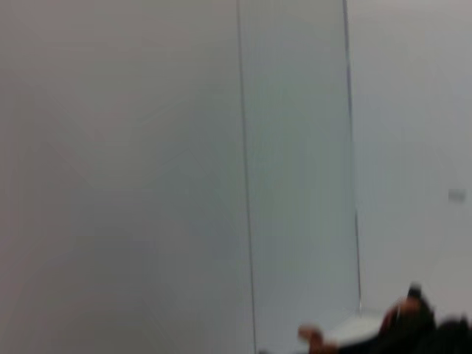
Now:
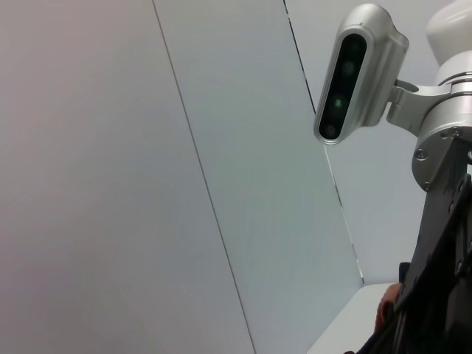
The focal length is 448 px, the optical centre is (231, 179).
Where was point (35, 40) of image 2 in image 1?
[141, 47]
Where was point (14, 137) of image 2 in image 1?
[106, 123]
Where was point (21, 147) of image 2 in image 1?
[109, 132]
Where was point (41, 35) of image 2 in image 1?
[146, 44]
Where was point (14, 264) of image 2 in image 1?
[81, 226]
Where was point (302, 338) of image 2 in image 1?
out of view
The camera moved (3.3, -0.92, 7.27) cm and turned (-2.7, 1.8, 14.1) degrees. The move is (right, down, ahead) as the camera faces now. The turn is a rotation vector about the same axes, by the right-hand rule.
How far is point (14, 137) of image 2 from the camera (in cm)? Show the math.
In image 1: (106, 123)
Lens distortion: small
Corrected for the turn = (106, 123) rotated by (2.7, -1.8, -14.1) degrees = (77, 135)
Parallax in x = 77 − 14 = 63 px
Pixels from centre = 77 − 231 = -154 px
Depth = (focal length × move right − pixels from centre × move ahead) ÷ parallax = (448 × 3.3 − (-154) × 7.27) ÷ 63 = (1478.4 − (-1119.58)) ÷ 63 = 2597.98 ÷ 63 = 41.2 cm
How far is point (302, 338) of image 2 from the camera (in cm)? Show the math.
In image 1: out of view, so can't triangulate
Depth ≈ 76.0 cm
